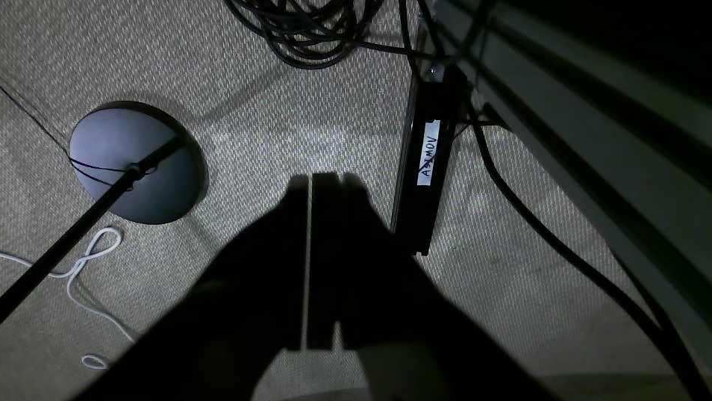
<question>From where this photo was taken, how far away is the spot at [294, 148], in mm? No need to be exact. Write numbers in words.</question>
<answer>Three hundred thirty-nine millimetres.</answer>
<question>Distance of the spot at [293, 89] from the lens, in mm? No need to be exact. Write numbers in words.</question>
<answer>Three hundred seventeen millimetres.</answer>
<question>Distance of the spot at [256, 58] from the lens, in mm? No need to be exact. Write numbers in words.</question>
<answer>Three hundred seven millimetres.</answer>
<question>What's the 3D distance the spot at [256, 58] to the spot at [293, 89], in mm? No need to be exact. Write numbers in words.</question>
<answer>Thirty-five millimetres.</answer>
